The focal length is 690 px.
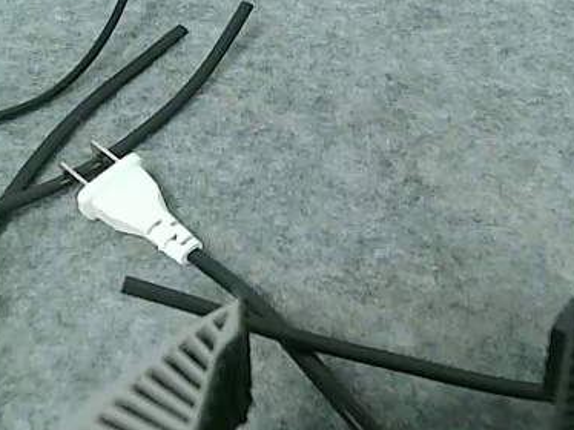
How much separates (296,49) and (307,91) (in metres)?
0.02

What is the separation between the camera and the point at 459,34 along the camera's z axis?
0.900 feet

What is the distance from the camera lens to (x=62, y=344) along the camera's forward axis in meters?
0.20

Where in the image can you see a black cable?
(344, 349)

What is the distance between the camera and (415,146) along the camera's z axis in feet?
0.79

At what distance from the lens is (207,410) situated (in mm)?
96

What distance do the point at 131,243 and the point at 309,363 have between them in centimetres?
7.1

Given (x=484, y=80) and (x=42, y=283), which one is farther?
(x=484, y=80)

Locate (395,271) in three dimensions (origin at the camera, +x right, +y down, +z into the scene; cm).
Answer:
(3.3, 1.7, 21.1)

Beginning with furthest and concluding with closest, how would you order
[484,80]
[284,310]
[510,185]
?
[484,80]
[510,185]
[284,310]

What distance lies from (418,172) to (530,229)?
0.135 ft

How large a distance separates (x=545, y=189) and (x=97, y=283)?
14.7 centimetres

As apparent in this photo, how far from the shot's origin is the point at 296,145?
0.24 m

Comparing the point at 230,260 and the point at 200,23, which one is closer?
the point at 230,260

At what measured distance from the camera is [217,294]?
0.20 meters

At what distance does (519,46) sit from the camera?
27.0 centimetres

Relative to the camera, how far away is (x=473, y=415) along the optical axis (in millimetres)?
185

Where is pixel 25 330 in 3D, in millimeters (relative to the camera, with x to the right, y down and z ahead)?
(-73, 32, 200)
